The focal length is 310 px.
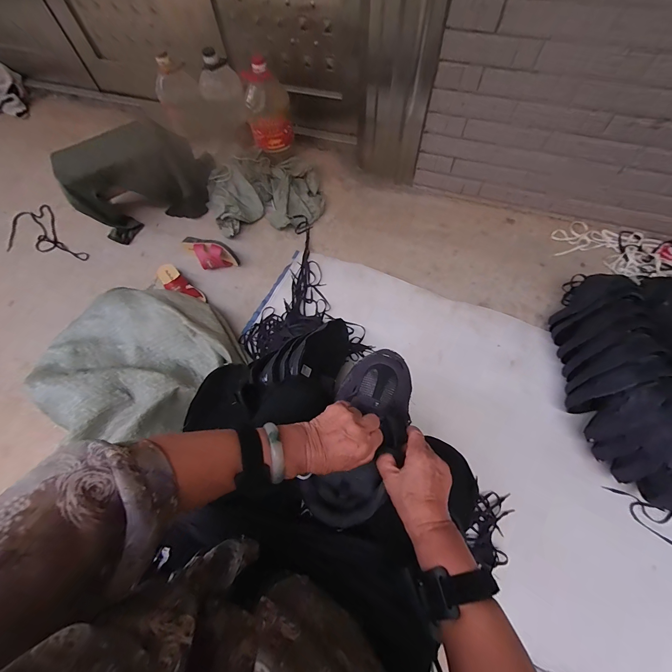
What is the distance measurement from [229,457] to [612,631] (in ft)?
3.21

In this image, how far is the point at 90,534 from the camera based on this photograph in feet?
0.71

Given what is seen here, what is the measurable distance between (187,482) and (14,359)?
1119mm

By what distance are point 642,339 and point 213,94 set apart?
1.56 m

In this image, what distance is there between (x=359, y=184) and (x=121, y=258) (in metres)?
0.94

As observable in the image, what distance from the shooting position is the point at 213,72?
1077 mm

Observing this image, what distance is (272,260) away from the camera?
1.08 m

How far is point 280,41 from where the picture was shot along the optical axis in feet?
3.52

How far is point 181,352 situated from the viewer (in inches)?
33.36

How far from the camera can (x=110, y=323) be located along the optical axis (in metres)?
0.85

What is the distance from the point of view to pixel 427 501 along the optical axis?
13.06 inches

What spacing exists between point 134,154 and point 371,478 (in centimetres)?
125.7

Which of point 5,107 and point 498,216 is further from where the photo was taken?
point 5,107

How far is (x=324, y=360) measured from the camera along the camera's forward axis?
0.83m

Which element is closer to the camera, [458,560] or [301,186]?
[458,560]

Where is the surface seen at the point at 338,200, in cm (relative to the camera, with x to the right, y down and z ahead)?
(0.8, -51.0, 115.3)

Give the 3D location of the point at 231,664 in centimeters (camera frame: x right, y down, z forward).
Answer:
(-7.3, 23.1, 21.5)

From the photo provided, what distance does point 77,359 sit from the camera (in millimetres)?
807

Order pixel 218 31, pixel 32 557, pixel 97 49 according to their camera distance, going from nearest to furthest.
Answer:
1. pixel 32 557
2. pixel 218 31
3. pixel 97 49

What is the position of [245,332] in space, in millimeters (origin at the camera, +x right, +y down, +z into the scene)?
(-285, -10, 963)

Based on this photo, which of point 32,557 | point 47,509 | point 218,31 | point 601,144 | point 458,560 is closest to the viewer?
point 32,557

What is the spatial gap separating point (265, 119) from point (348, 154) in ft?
1.18

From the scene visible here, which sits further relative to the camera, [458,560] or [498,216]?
[498,216]
